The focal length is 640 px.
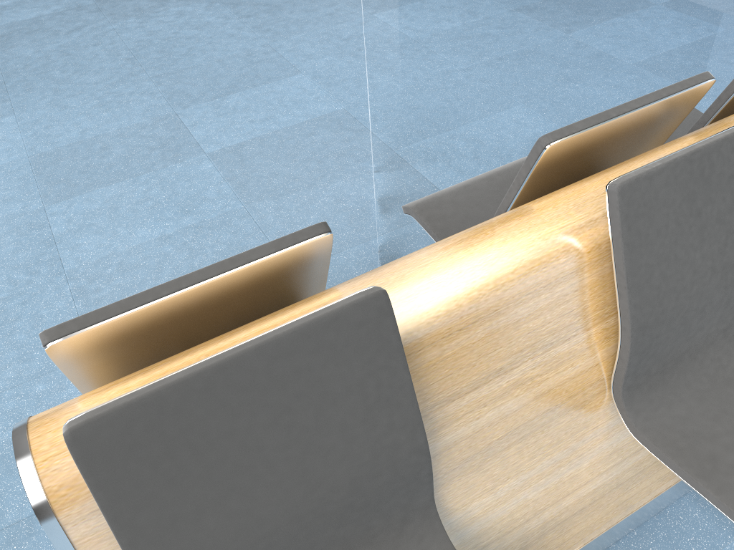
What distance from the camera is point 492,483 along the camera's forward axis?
1.30 metres

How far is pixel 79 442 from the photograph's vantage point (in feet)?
2.72

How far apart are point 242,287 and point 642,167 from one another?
0.76 m

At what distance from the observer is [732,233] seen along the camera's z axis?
4.26 feet

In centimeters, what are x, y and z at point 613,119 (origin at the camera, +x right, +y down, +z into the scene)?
(51, -32, 131)

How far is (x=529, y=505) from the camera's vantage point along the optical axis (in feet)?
4.50

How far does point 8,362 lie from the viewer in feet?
6.92

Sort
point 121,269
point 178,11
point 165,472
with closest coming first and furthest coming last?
point 165,472, point 121,269, point 178,11

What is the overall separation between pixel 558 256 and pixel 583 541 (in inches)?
29.2

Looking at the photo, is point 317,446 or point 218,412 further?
point 317,446

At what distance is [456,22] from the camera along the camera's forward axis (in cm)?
394

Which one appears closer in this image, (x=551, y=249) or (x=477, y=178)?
(x=551, y=249)

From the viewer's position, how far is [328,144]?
118 inches

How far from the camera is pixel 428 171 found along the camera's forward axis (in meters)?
2.77

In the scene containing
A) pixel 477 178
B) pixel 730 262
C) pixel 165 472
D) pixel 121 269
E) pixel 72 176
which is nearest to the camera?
pixel 165 472

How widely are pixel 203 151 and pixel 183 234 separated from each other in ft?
2.05

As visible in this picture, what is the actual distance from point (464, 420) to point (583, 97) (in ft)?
8.01

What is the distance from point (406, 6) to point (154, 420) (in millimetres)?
3905

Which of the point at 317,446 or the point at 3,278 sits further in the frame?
the point at 3,278

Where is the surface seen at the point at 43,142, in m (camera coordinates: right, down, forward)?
(-1.61, -0.66, 3.17)

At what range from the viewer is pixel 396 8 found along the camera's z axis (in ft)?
13.7

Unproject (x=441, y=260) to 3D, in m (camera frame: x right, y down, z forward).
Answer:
(0.14, -0.03, 1.17)

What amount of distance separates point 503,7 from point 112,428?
3.94 meters
